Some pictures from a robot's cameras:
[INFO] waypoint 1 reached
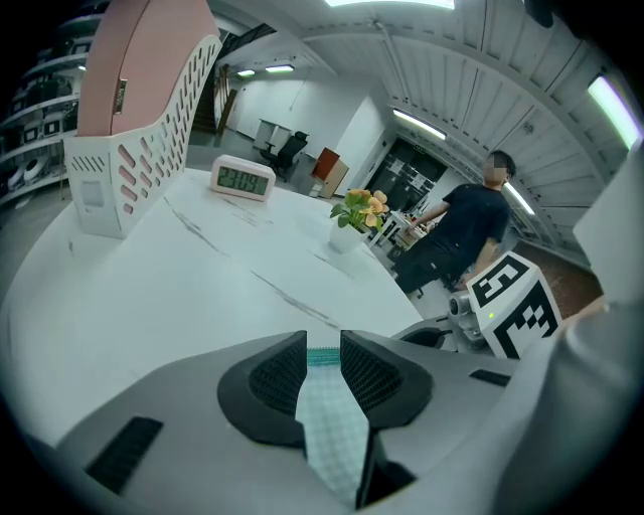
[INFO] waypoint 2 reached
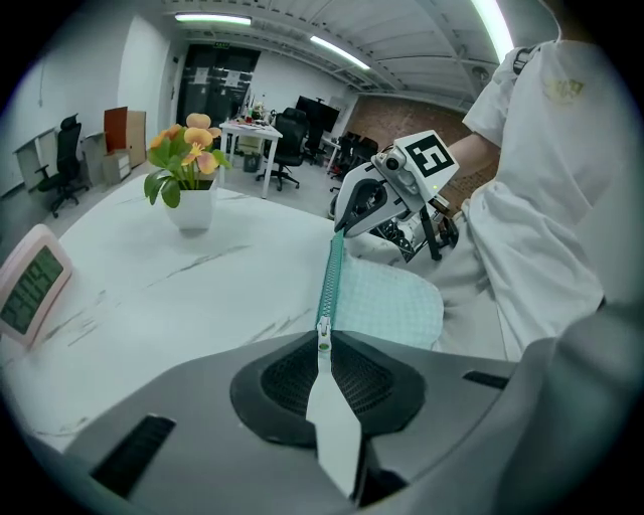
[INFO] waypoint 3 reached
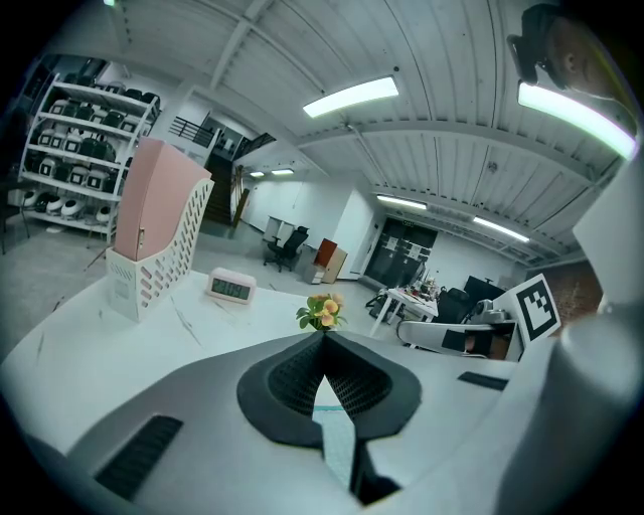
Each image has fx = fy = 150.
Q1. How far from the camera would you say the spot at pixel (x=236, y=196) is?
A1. 4.10 metres.

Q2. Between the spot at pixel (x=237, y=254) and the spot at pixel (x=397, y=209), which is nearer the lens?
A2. Should be the spot at pixel (x=237, y=254).

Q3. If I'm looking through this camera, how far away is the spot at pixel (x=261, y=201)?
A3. The depth is 4.92 metres.

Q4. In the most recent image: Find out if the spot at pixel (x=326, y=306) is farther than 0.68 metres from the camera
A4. no

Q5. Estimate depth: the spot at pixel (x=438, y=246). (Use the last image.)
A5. It's 3.85 metres away.

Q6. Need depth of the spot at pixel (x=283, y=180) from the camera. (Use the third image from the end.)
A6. Its depth is about 2.92 metres.

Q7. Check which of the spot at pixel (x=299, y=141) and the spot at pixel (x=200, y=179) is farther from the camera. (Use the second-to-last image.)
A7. The spot at pixel (x=299, y=141) is more distant.

